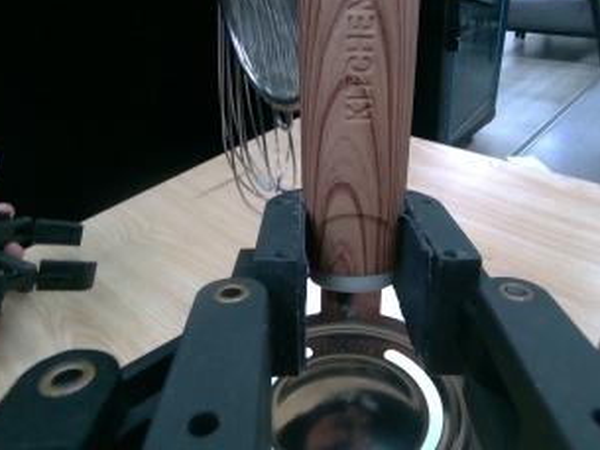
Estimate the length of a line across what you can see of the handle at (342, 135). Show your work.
Real size: about 2.4 cm
Edges: (301, 135), (410, 135)
Apparent size = 410 - 301 = 109 px
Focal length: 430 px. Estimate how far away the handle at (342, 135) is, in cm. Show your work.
Depth = focal length * real size / apparent size = 430 * 2.4 / 109 = 9.5 cm
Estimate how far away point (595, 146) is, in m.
1.794
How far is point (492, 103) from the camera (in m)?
2.037
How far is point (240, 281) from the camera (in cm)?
7.7
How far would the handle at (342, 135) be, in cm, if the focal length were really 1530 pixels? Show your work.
Depth = focal length * real size / apparent size = 1530 * 2.4 / 109 = 33.7 cm
